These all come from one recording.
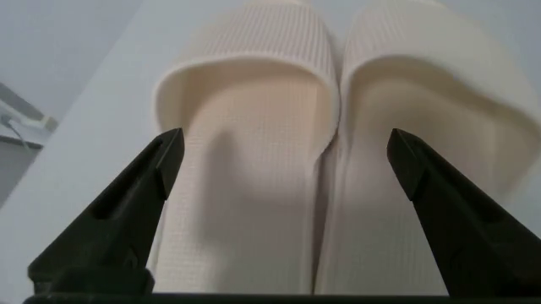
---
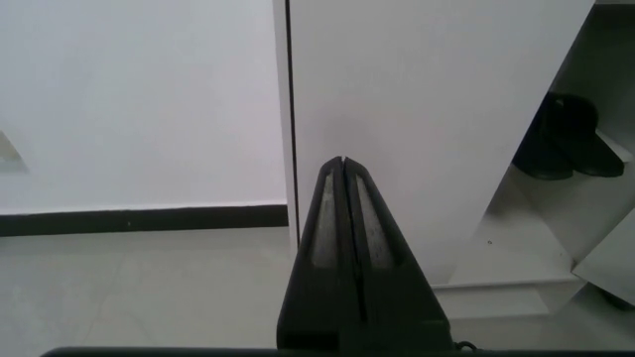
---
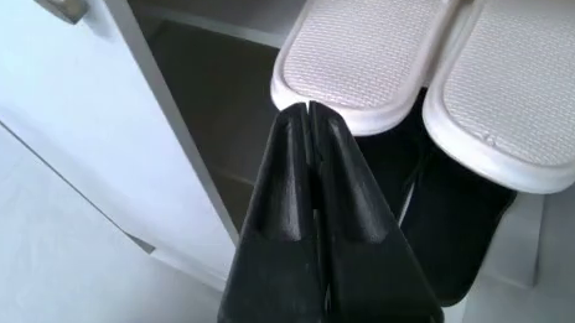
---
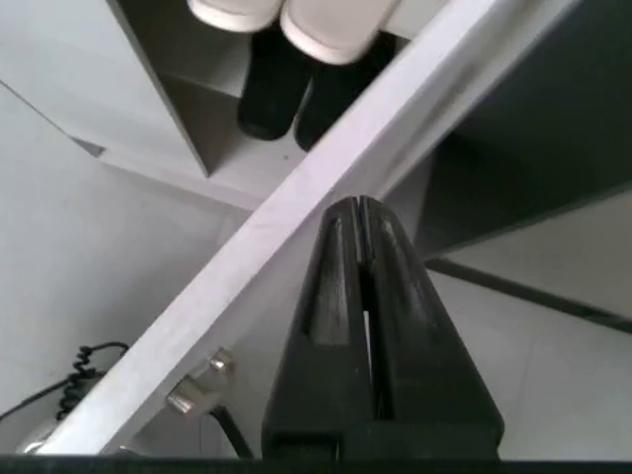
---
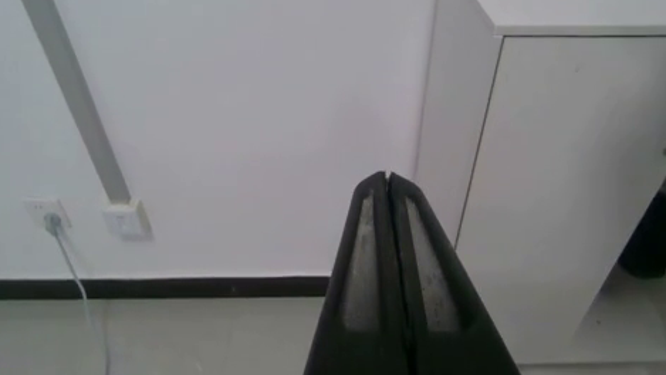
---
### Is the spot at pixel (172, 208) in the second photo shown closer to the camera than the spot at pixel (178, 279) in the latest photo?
yes

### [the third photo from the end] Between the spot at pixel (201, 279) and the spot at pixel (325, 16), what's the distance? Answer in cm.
62.4 cm

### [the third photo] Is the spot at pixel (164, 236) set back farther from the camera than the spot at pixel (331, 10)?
yes

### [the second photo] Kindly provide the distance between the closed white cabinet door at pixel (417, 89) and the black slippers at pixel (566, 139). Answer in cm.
33.1 cm

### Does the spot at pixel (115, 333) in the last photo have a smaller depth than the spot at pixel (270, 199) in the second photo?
no

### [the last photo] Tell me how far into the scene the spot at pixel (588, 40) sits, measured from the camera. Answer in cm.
43.6 cm

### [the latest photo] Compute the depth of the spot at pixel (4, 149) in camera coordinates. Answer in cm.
88.1 cm

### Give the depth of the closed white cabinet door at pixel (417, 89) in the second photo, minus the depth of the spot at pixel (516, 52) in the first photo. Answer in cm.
8.1 cm

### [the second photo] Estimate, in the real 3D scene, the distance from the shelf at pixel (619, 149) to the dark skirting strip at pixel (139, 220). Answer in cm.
93.9 cm

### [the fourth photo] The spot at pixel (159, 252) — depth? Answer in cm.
91.8 cm

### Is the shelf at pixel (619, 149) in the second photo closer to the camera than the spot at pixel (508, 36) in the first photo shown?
no

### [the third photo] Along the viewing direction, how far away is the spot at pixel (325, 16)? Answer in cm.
23.9 cm

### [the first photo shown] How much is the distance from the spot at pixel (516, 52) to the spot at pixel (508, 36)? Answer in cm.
1.4 cm

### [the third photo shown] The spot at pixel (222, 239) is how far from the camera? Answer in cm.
57.1 cm

